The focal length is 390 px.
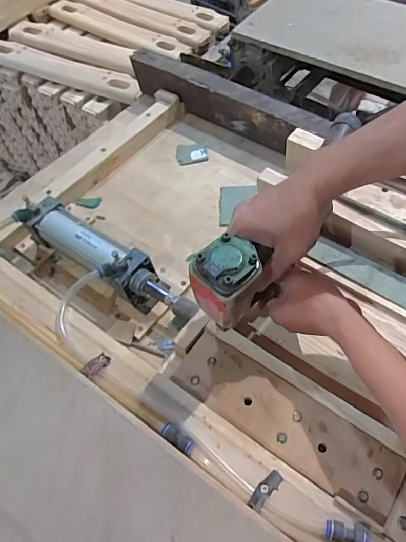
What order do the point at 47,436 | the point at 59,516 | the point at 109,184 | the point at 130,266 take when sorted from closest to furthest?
the point at 59,516 → the point at 47,436 → the point at 130,266 → the point at 109,184

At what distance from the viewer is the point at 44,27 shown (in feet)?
3.843

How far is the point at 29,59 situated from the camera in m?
1.087

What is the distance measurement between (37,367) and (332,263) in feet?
1.396

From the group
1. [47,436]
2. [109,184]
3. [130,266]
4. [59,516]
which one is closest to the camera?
[59,516]

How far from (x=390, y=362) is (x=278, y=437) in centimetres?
15.5

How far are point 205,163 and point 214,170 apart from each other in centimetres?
2.5

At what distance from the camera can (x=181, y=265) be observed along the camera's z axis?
0.663 meters

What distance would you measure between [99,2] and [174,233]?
35.97 inches

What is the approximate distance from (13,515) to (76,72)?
1004mm

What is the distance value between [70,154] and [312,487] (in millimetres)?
742

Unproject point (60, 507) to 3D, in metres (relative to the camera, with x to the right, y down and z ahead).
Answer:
(-0.119, 0.204, 0.344)

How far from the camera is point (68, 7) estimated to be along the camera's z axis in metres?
1.222

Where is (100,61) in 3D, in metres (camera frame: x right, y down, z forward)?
(-0.249, -0.528, 1.073)

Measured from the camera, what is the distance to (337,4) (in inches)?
32.41

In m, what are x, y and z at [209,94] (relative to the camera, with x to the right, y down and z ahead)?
(0.021, -0.342, 0.787)

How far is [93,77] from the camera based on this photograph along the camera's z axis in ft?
3.395

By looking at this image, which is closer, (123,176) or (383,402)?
(383,402)

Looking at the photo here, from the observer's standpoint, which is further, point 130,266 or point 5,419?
point 130,266

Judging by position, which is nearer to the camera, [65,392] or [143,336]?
[65,392]

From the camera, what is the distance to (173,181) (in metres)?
0.774

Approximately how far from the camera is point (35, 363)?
1.385ft

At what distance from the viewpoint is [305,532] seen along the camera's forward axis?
352mm
